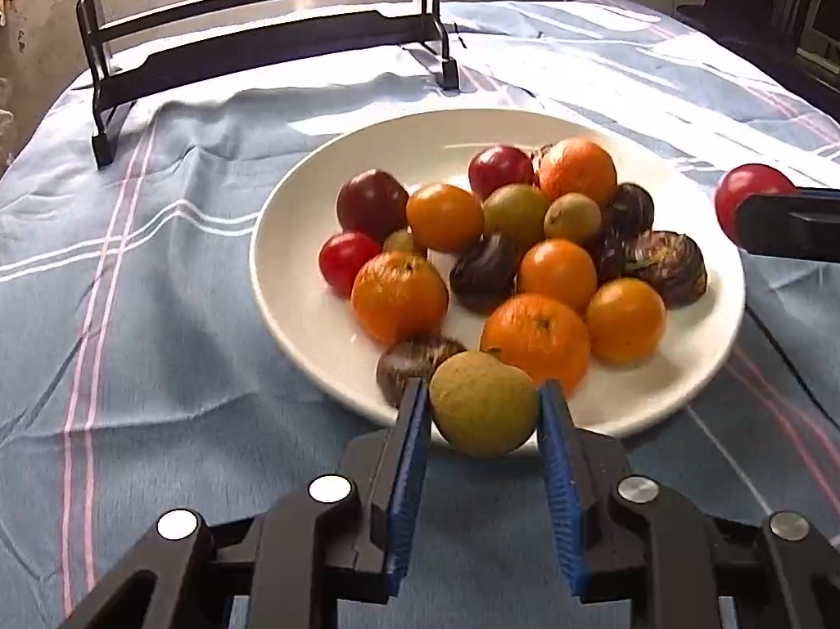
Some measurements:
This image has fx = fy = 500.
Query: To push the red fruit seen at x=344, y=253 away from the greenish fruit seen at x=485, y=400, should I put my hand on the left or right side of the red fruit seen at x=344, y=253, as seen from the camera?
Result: Right.
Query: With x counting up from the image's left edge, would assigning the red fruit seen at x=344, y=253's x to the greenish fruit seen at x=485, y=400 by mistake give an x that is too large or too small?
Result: Too small.
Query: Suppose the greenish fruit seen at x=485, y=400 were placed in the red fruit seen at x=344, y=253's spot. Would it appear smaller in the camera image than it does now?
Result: Yes.
